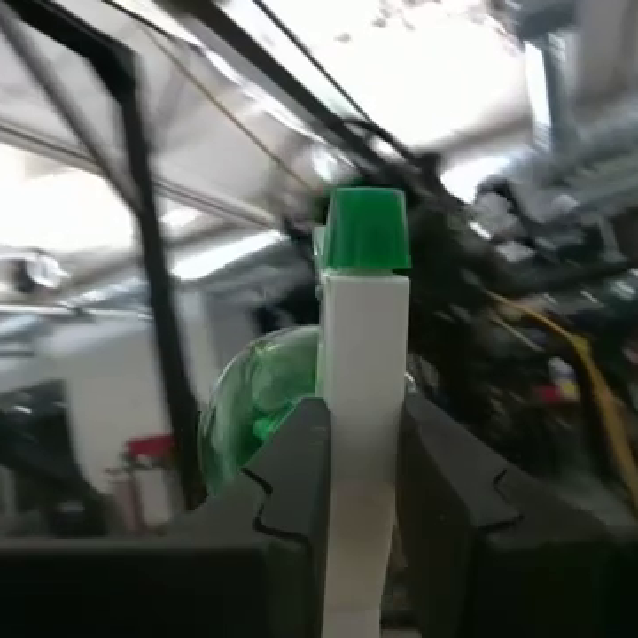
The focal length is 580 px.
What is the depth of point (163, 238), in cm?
76.8
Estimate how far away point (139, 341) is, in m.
5.980
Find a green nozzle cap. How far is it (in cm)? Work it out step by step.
Position in the image: (365, 240)
Edge pixels: (366, 188), (366, 270)
Apparent size = 270 - 188 = 82 px
Physical size ≈ 1.5 cm
Depth = focal length * physical size / apparent size = 580 * 1.5 / 82 = 10.6 cm
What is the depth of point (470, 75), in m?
3.503
